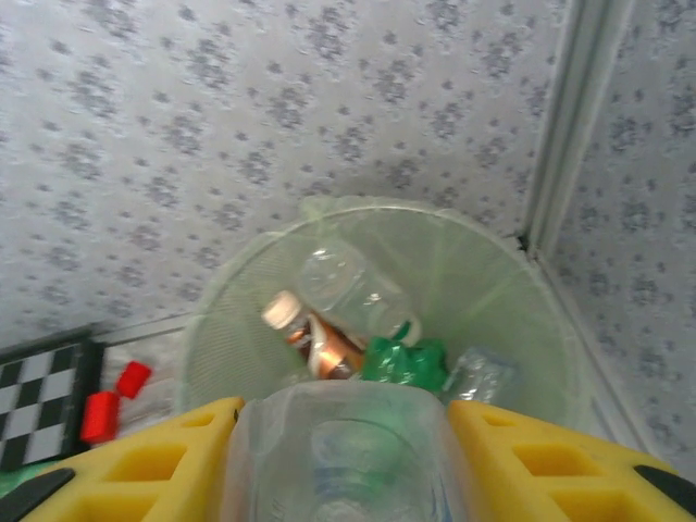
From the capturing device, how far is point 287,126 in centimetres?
46.8

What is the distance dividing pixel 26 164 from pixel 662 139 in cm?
63.7

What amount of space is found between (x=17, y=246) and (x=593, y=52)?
70.2cm

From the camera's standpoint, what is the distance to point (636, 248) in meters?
0.46

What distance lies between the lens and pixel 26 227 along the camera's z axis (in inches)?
20.15

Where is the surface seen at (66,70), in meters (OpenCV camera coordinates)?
(-0.259, -0.175, 0.384)

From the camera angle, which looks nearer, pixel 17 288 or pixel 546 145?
pixel 546 145

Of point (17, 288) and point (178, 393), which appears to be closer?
point (178, 393)

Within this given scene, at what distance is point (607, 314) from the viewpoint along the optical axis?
0.55 metres

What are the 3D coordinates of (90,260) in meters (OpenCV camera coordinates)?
(-0.352, -0.001, 0.573)

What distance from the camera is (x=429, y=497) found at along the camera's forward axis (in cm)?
7.7

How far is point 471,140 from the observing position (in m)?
0.53

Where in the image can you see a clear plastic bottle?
(339,461)

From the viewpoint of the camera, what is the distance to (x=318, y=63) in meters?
0.42

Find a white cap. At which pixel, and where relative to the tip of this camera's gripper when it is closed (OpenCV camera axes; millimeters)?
(284, 311), offset (-56, 7, 266)

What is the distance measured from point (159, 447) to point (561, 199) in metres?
0.62

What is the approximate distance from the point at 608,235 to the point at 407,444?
20.67 inches

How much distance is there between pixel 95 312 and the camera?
659mm

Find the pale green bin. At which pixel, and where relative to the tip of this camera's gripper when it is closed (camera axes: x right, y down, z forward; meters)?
[495,288], offset (0.114, -0.014, 0.241)

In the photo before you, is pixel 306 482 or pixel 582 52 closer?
pixel 306 482
